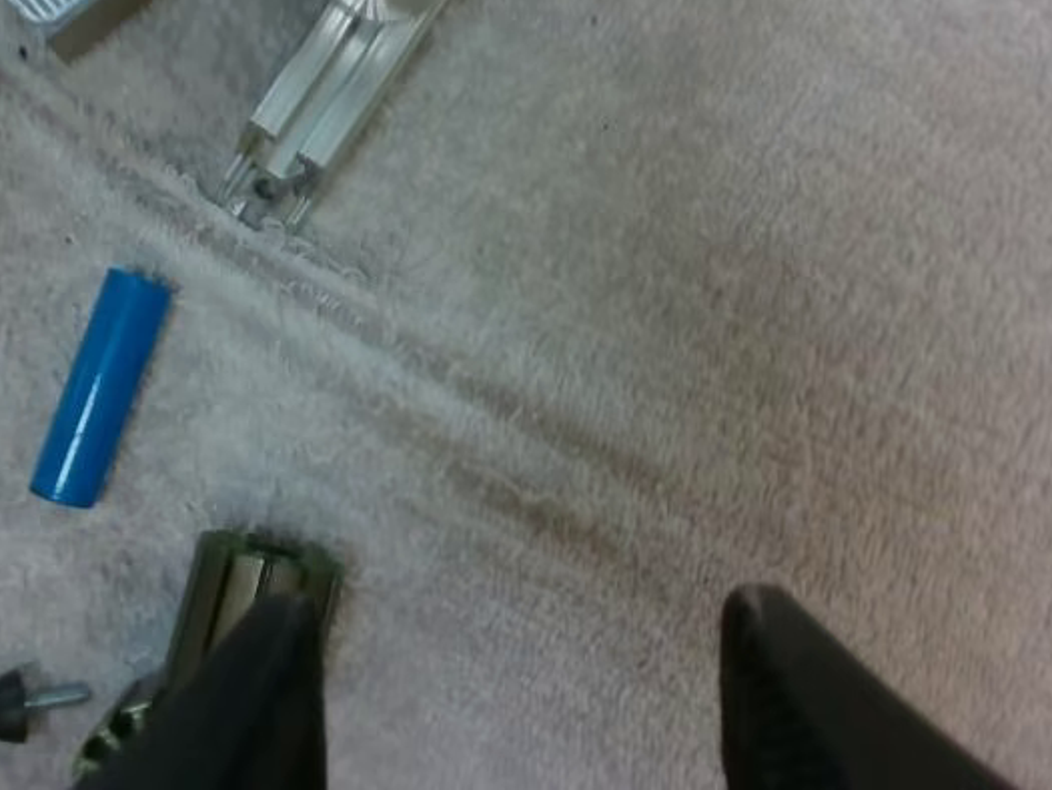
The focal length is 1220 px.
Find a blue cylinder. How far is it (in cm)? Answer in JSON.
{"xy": [131, 307], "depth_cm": 33.1}
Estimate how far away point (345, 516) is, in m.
0.348
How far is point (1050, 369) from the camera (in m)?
0.368
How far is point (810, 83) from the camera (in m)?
0.364
